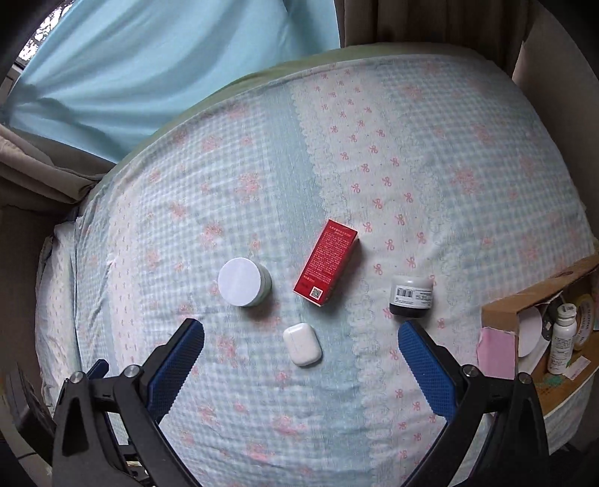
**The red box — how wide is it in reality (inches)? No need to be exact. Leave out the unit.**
2

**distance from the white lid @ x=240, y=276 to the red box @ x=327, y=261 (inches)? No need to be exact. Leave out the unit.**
5

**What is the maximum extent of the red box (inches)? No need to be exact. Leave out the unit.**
4

